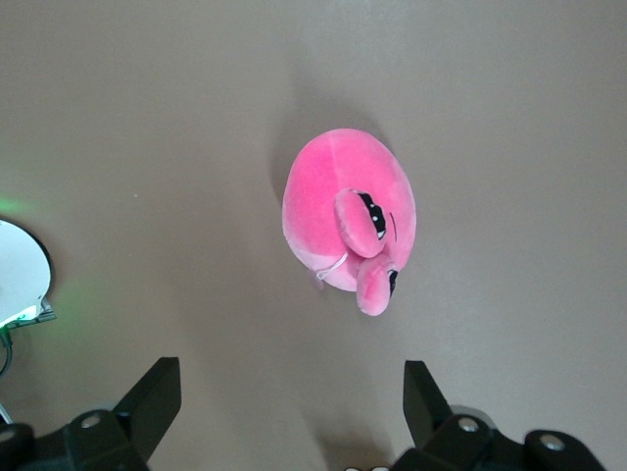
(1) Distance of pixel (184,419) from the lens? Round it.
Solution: Around 65 centimetres
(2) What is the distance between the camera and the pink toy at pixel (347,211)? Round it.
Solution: Around 32 centimetres
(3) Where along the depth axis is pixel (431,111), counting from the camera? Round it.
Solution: Around 46 centimetres
